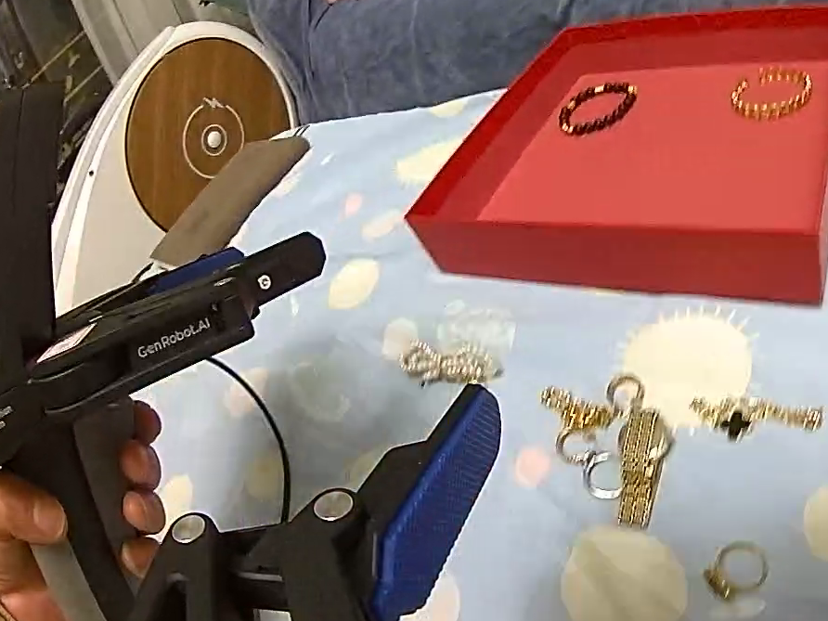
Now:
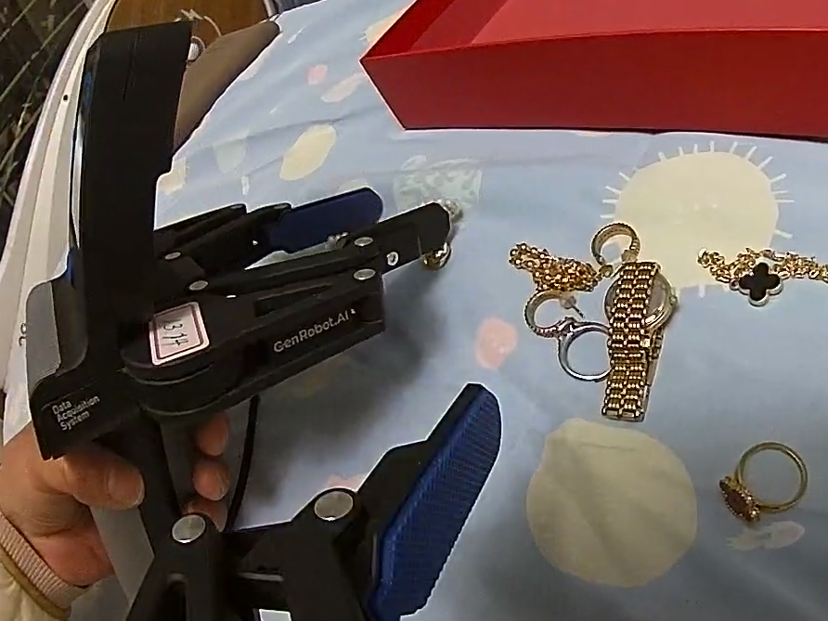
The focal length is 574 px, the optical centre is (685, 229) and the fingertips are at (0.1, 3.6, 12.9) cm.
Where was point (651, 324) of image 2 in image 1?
[654, 455]
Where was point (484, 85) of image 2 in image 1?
[512, 247]
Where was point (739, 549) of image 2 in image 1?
[717, 618]
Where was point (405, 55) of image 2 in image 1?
[444, 219]
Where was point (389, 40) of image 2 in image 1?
[426, 199]
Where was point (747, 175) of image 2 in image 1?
[728, 337]
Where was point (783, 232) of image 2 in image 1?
[755, 382]
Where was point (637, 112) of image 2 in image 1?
[640, 276]
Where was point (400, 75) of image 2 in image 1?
[439, 232]
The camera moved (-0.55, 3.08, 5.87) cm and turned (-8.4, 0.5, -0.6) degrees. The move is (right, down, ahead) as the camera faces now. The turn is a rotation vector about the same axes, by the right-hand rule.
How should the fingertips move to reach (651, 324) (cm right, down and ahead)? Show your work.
In image 1: (654, 455)
Lens distortion: too large to triangulate
Depth ≈ 17.6 cm
Right of the camera = (x - centre x) * depth / focal length = (651 - 685) * 17.6 / 574 = -1.0 cm
Down from the camera = (y - centre y) * depth / focal length = (324 - 229) * 17.6 / 574 = 2.9 cm
From the fingertips = (right, down, depth) - fingertips = (-1.0, 2.9, 17.6) - (0.1, 3.6, 12.9) = (-1.1, -0.7, 4.7) cm
Would closing now pinch that exact spot? no
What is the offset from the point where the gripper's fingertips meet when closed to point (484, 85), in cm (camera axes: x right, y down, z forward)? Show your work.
In image 1: (512, 247)
Lens distortion: too large to triangulate
Depth ≈ 23.9 cm
Right of the camera ≈ -9.0 cm
Down from the camera ≈ -6.4 cm
From the fingertips = (right, down, depth) - fingertips = (-9.0, -6.4, 23.9) - (0.1, 3.6, 12.9) = (-9.1, -10.0, 11.0) cm
Would closing now pinch that exact spot? no
